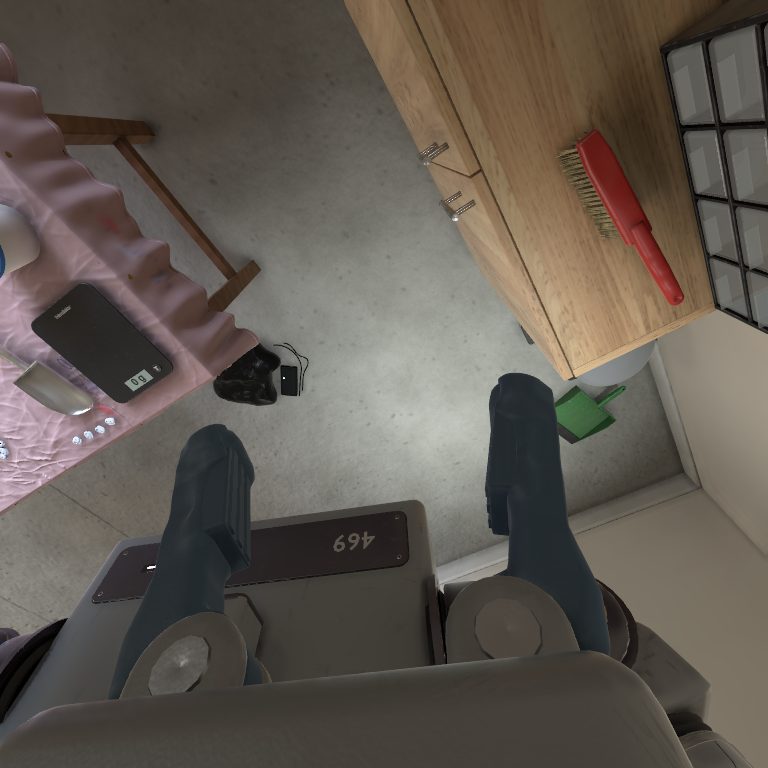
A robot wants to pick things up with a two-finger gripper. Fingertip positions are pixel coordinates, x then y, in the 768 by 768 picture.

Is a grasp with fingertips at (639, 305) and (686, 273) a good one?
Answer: No

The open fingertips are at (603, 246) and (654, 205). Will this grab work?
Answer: Yes

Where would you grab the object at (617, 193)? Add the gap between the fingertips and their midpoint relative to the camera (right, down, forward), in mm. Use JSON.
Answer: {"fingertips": [[607, 238], [646, 210]], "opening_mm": 57, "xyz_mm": [341, -224, 567]}

